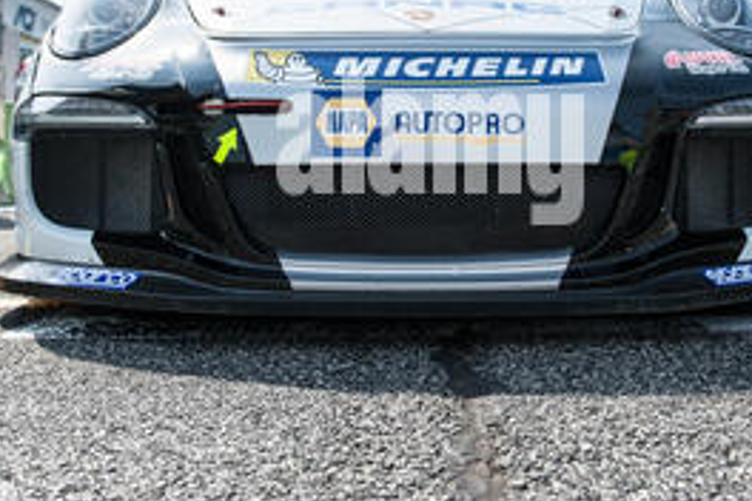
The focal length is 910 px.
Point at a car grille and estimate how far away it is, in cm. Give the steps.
Pixel: (414, 217)
Edge pixels: (235, 214), (611, 214)
Size in the image = 611 - 235 = 376 px
Physical size ≈ 81.3 cm
Depth = focal length * physical size / size in the image = 910 * 81.3 / 376 = 196.8 cm
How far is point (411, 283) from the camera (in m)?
1.842
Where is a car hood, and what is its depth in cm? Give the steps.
Pixel: (417, 9)
Edge pixels: (189, 4), (639, 9)
Size in the image = sqrt((639 - 189)^2 + (9 - 4)^2) = 450 px
Physical size ≈ 108.6 cm
Depth = focal length * physical size / size in the image = 910 * 108.6 / 450 = 219.6 cm
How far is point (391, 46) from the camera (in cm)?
200.0
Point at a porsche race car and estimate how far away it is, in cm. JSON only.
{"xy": [417, 146], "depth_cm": 190.8}
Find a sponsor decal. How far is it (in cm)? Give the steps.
Pixel: (425, 69)
Edge pixels: (249, 66), (602, 72)
Size in the image = sqrt((602 - 249)^2 + (72 - 66)^2) = 353 px
Physical size ≈ 76.7 cm
Depth = focal length * physical size / size in the image = 910 * 76.7 / 353 = 197.7 cm
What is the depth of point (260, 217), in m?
1.973
